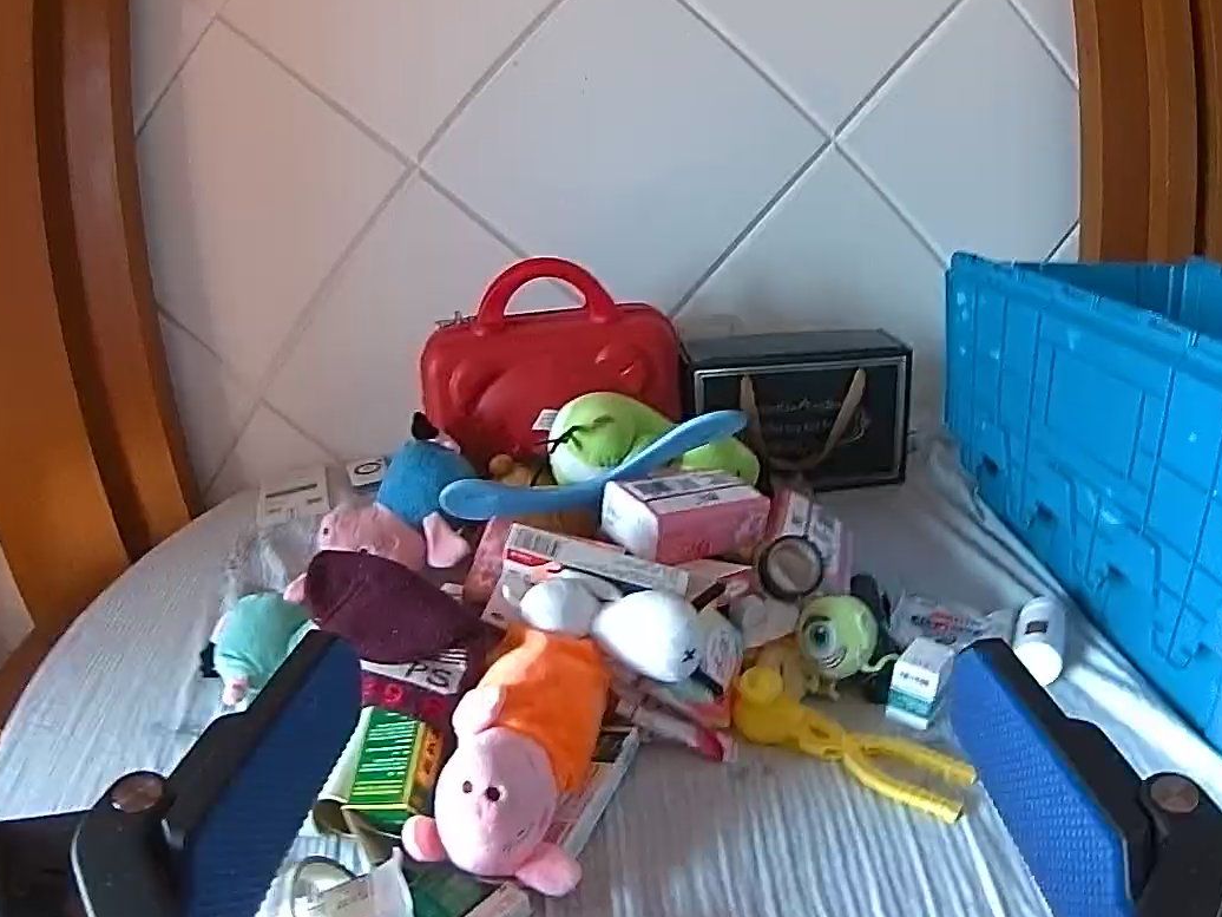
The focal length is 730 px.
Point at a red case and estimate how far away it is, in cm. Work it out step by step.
Pixel: (540, 354)
Endpoints: (421, 399), (668, 316)
Span in pixels = sqrt((668 - 421)^2 + (399 - 316)^2) = 261 px
Physical span ≈ 29.0 cm
Distance = focal length * physical span / span in pixels = 730 * 29.0 / 261 = 81.1 cm
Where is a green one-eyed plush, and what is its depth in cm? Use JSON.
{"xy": [834, 639], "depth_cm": 52.5}
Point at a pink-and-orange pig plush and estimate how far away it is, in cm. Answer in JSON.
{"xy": [518, 751], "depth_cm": 37.5}
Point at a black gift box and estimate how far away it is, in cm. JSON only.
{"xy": [799, 403], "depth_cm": 83.4}
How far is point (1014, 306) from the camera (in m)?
0.599
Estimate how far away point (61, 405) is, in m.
0.796
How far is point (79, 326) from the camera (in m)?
0.803
